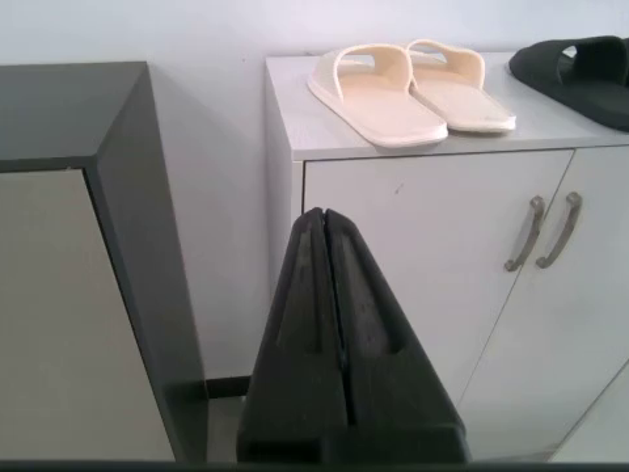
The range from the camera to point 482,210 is 426 millimeters.
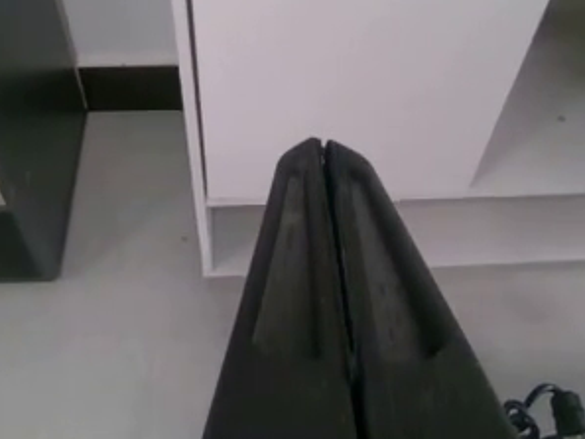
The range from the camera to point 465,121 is 540 millimeters.
